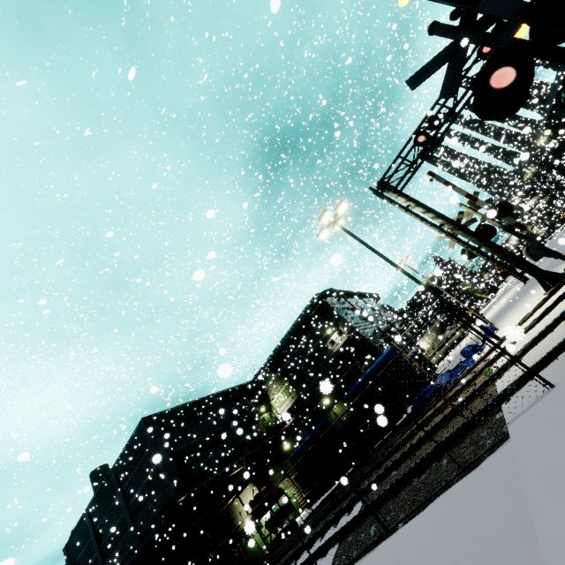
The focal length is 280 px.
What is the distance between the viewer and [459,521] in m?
4.15

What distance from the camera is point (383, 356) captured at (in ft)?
48.6

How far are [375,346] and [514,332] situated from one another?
30079 millimetres

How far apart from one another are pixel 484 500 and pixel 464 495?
482 mm

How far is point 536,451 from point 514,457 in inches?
37.1

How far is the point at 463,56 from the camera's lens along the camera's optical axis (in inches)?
190

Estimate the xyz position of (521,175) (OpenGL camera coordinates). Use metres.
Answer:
(55.37, 24.87, -65.50)

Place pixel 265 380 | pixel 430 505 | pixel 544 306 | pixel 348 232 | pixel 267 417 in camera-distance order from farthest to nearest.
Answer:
pixel 265 380
pixel 267 417
pixel 348 232
pixel 544 306
pixel 430 505

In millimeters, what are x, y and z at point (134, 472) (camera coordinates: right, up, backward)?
(-14337, -18446, -27391)

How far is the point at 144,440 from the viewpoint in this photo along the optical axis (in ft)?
88.0

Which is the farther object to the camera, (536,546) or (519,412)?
(519,412)

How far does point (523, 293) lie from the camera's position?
18125 millimetres

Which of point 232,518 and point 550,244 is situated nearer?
point 232,518

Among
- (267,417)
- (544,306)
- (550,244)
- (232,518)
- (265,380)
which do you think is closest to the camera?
(544,306)

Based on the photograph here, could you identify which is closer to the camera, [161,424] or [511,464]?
[511,464]

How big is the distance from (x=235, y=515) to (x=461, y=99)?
109 feet

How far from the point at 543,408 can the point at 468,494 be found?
1754mm

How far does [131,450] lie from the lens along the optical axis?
27844mm

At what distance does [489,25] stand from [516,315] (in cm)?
1296

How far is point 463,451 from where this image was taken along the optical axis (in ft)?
18.4

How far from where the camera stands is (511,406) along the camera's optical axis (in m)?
5.25

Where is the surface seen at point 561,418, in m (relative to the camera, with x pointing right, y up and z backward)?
(3.56, -1.73, -3.60)

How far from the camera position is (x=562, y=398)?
399 cm
